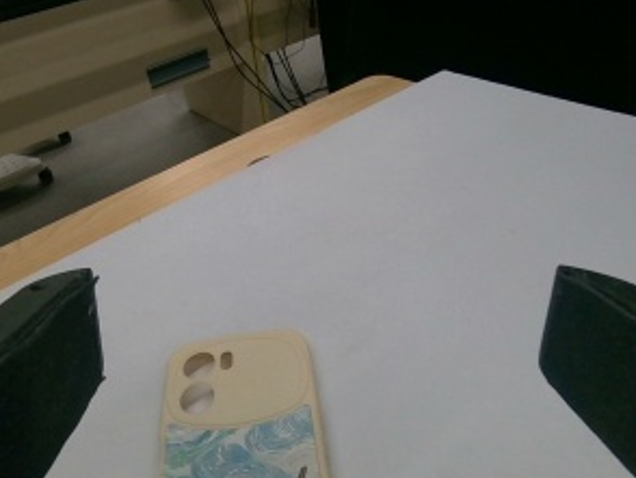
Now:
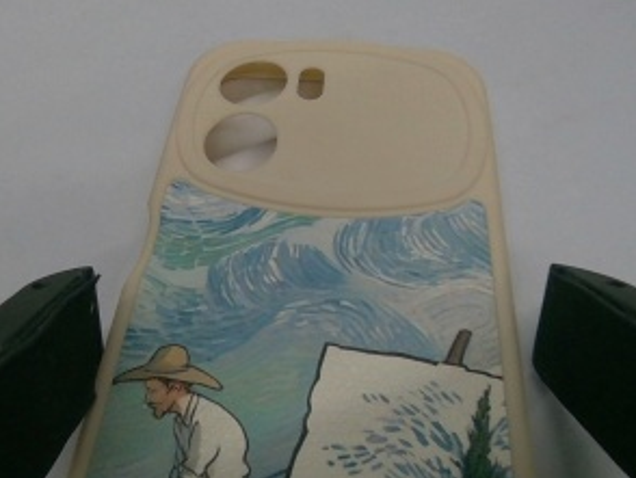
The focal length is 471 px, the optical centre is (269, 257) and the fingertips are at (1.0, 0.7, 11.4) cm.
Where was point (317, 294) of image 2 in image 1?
[240, 465]
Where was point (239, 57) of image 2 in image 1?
[190, 352]
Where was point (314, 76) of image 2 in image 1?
[227, 356]
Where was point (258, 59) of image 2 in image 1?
[199, 351]
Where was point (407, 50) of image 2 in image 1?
[270, 332]
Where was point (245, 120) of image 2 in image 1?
[197, 385]
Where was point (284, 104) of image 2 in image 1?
[215, 374]
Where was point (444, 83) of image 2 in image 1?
[288, 346]
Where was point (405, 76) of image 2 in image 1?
[270, 347]
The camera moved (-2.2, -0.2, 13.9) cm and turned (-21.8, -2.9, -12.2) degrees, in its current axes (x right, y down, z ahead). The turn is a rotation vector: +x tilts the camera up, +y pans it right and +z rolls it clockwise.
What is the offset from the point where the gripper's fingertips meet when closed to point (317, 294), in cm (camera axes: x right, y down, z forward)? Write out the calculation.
In image 1: (240, 465)
Lens distortion: small
With the camera's turn undone = (240, 465) rotated by (21.8, 2.9, 12.2) degrees = (244, 267)
Disparity in x = 244 - 317 = -73 px
Pixels from centre = 244 - 269 = -25 px
Depth = (focal length * move right - pixels from centre * move ahead) / disparity = (471 * (-2.2) - (-25) * 13.9) / (-73) = (-1036.2 - (-347.5)) / (-73) = -688.7 / (-73) = 9.4 cm
Right of the camera = (x - centre x) * depth / focal length = (317 - 269) * 9.4 / 471 = 1.0 cm
Down from the camera = (y - centre y) * depth / focal length = (294 - 257) * 9.4 / 471 = 0.7 cm
Offset = (right, down, depth) - fingertips = (1.0, 0.7, 9.4) - (1.0, 0.7, 11.4) = (0.0, 0.0, -2.0) cm
Between the fingers? yes
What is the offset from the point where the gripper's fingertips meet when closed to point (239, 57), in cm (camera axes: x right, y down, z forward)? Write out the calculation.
In image 1: (190, 352)
Lens distortion: small
With the camera's turn undone = (190, 352) rotated by (21.8, 2.9, 12.2) degrees = (215, 156)
Disparity in y = 156 - 57 = 99 px
Pixels from centre = 156 - 257 = -101 px
Depth = (focal length * move down - pixels from centre * move ahead) / disparity = (471 * (-0.2) - (-101) * 13.9) / 99 = (-94.2 - (-1403.9)) / 99 = 1309.7 / 99 = 13.2 cm
Right of the camera = (x - centre x) * depth / focal length = (239 - 269) * 13.2 / 471 = -0.8 cm
Down from the camera = (y - centre y) * depth / focal length = (57 - 257) * 13.2 / 471 = -5.6 cm
Offset = (right, down, depth) - fingertips = (-0.8, -5.6, 13.2) - (1.0, 0.7, 11.4) = (-1.8, -6.3, 1.8) cm
Between the fingers? no
